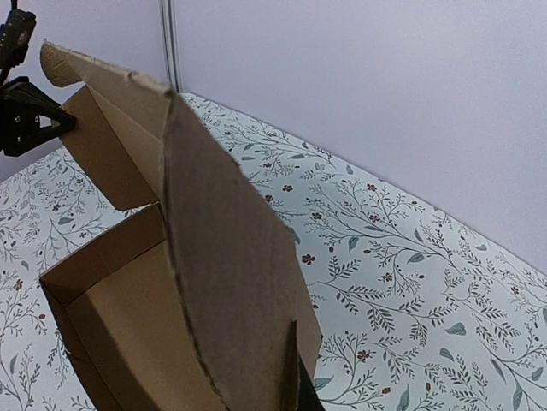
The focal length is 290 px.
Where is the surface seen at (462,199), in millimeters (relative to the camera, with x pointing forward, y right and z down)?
(409, 307, -6)

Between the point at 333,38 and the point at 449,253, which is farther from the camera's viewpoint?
the point at 333,38

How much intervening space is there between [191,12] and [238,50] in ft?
0.65

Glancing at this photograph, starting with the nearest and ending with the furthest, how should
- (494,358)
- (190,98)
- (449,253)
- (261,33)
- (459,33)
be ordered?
(494,358) → (459,33) → (449,253) → (261,33) → (190,98)

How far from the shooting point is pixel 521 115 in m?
0.28

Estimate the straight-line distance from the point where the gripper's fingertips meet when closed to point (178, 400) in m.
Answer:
0.22

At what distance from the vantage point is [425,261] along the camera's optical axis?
0.37m

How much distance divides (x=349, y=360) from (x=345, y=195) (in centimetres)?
26.5

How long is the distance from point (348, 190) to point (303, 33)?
0.29 meters

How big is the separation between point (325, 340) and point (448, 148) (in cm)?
32.9

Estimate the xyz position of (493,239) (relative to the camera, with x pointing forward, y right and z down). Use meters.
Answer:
(0.393, 0.368, 0.060)

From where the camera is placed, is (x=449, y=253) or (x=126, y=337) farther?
(x=449, y=253)

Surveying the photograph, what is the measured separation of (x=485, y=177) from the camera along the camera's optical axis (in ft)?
1.19

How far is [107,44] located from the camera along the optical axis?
1.899 ft

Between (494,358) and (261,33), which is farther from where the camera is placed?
(261,33)

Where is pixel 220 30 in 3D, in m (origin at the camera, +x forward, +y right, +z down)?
(0.577, -0.122, -0.394)

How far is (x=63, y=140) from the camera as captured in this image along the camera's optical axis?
23.9 centimetres

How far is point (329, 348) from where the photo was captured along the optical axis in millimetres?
283

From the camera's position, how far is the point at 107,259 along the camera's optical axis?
31.7cm

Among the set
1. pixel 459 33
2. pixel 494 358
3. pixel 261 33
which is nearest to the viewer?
pixel 494 358

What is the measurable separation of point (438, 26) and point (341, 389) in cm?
45.8

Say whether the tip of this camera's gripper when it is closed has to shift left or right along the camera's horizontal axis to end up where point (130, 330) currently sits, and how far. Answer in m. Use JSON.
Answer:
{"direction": "left", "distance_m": 0.162}

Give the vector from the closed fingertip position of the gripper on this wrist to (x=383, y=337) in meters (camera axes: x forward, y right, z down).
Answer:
(0.197, 0.121, 0.098)

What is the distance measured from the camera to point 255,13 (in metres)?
0.49

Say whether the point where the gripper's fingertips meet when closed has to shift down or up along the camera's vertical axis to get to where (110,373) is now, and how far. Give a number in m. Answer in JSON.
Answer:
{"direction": "down", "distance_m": 0.128}

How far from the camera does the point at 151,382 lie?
23.9 centimetres

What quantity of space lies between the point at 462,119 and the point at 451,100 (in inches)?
1.25
